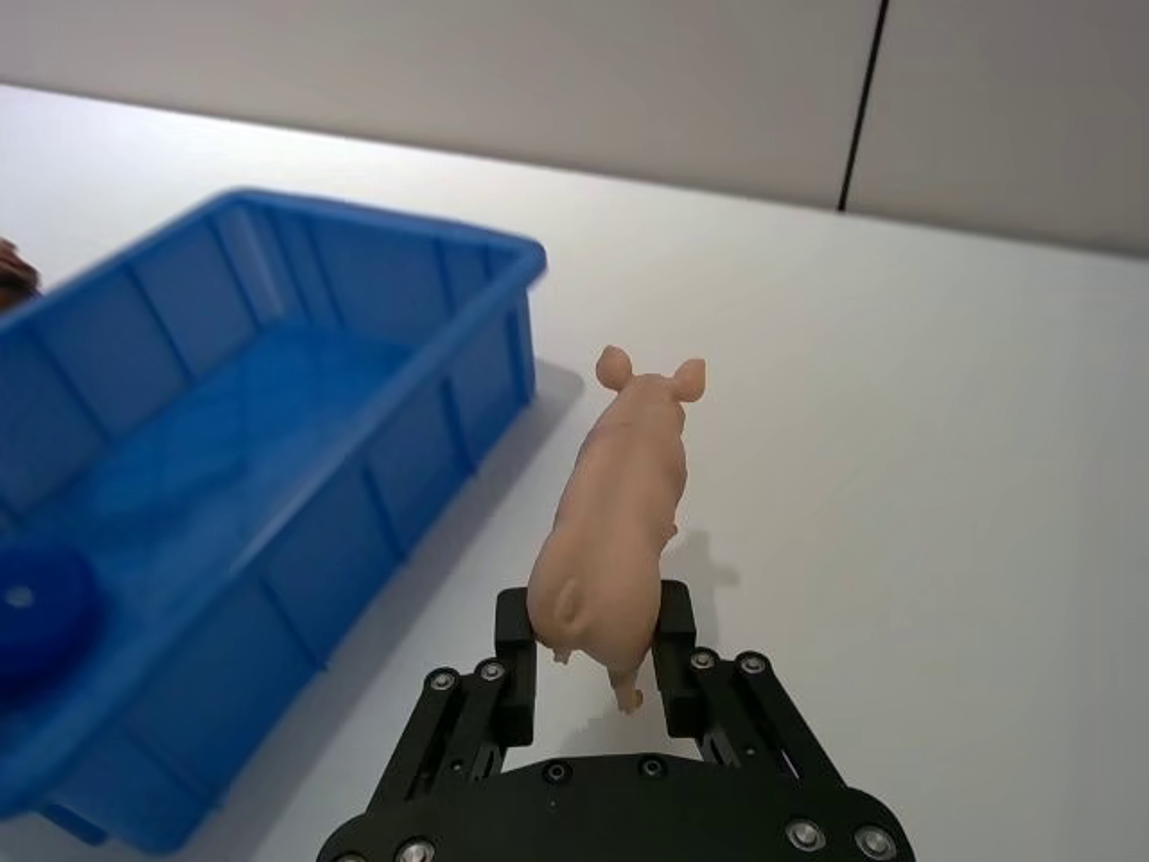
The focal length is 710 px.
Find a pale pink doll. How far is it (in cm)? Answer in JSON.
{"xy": [629, 487], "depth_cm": 16.5}
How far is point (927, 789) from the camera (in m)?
0.19
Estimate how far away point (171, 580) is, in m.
0.26
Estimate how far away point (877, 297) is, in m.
0.37
